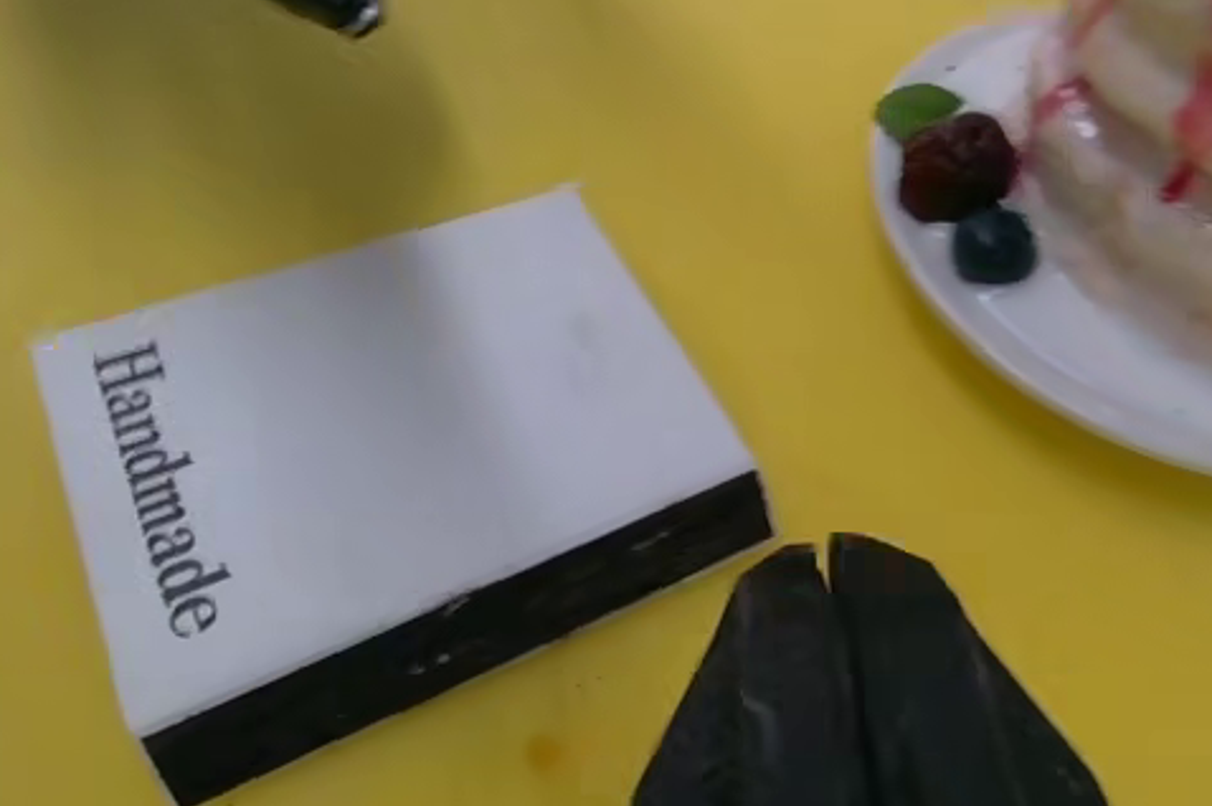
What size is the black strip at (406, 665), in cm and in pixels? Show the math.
Physical span ≈ 8.4 cm
Endpoints: (160, 775), (765, 505)
Apparent span = √((765 − 160)² + (775 − 505)²) = 663 px
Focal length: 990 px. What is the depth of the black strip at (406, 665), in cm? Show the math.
Distance from the camera = focal length × physical span ÷ apparent span = 990 × 8.4 ÷ 663 = 12.5 cm
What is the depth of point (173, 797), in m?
0.116
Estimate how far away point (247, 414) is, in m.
0.139
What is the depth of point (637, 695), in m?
0.131
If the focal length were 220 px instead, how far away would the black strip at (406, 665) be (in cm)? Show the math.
Distance from the camera = focal length × physical span ÷ apparent span = 220 × 8.4 ÷ 663 = 2.8 cm
